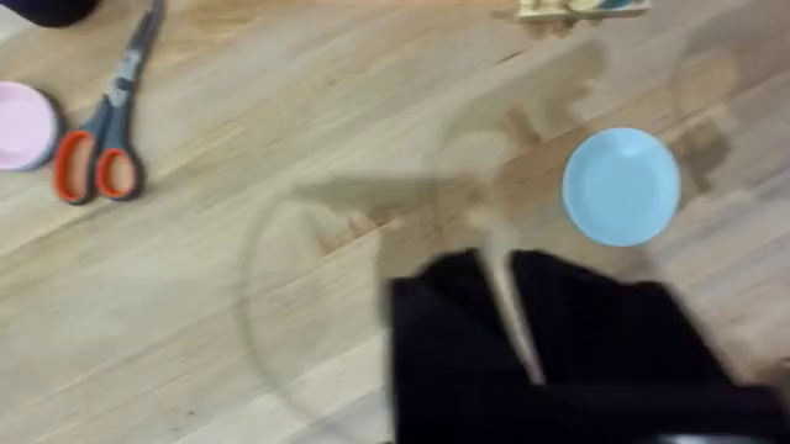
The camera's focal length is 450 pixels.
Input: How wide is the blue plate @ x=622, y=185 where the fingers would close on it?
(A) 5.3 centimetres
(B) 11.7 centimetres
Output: (B)
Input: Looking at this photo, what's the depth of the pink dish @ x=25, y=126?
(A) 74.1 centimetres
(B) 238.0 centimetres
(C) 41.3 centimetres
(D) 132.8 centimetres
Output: (C)
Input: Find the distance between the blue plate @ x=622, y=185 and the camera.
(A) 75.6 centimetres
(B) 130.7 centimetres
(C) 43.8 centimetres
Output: (C)
